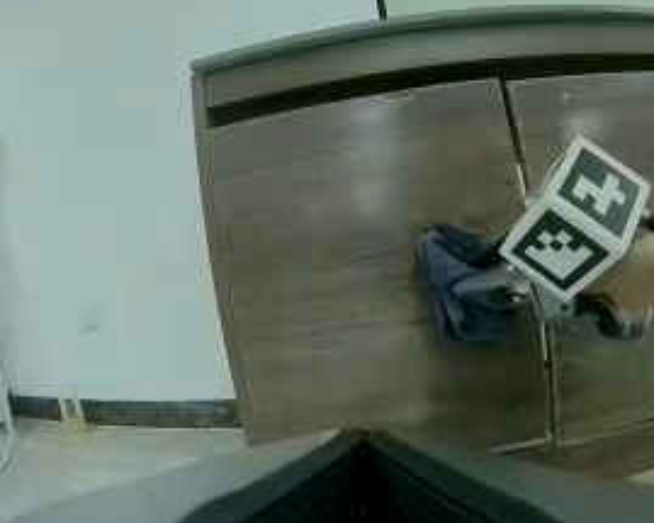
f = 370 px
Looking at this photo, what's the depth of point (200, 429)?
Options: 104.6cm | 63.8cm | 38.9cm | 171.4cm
104.6cm
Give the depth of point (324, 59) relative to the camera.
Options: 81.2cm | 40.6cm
40.6cm
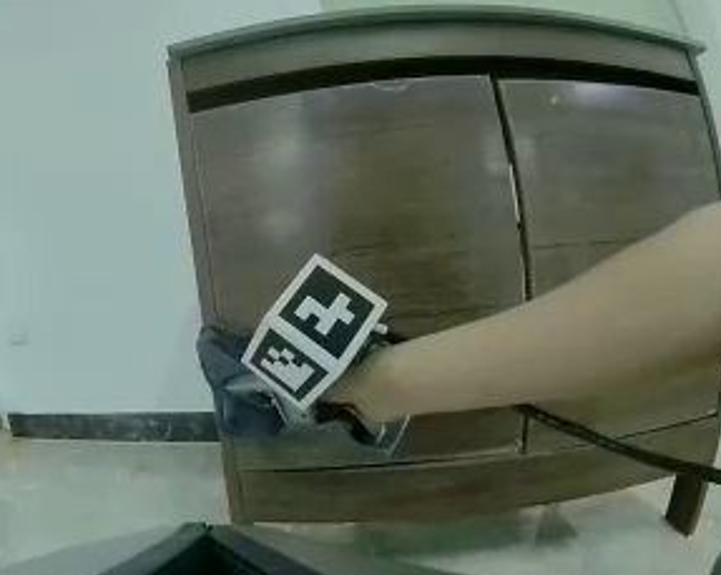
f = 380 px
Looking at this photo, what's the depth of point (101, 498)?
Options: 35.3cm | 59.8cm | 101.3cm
59.8cm
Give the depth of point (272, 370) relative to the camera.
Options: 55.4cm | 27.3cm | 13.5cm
27.3cm
